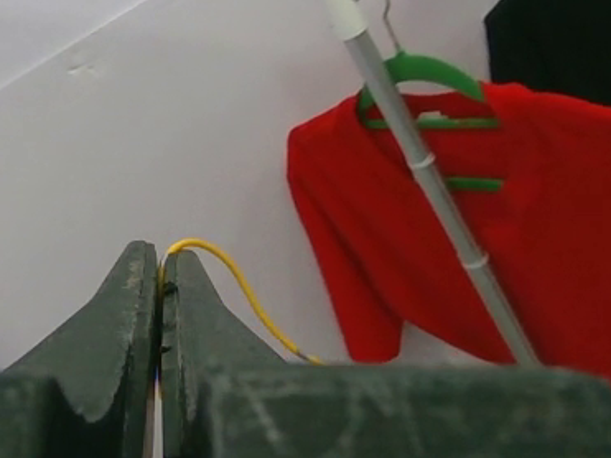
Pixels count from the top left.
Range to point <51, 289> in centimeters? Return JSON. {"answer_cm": 74.1}
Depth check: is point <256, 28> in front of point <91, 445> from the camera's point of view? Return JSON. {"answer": false}
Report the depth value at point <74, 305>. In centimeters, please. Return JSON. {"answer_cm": 75.6}
